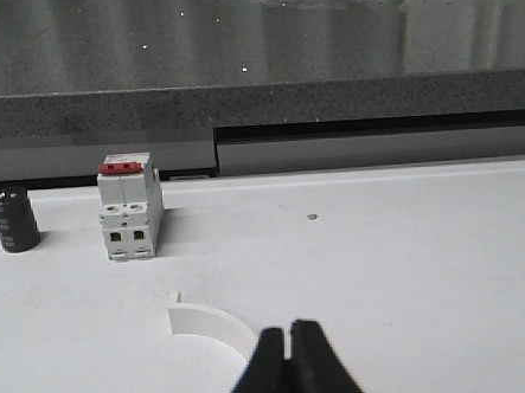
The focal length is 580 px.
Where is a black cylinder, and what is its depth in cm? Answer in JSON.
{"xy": [10, 206], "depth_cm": 46.0}
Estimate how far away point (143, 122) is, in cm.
53.7
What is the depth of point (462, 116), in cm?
58.4
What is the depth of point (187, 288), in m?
0.428
